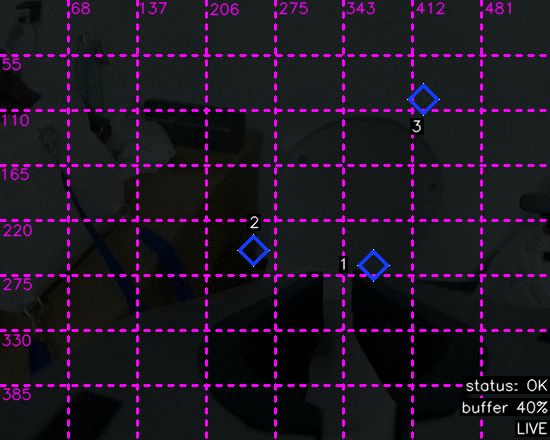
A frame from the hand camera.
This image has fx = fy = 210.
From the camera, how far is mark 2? Roughly 0.884 m.
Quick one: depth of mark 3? The camera is 0.424 m from mark 3.
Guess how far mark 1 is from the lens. Maybe 0.522 m.
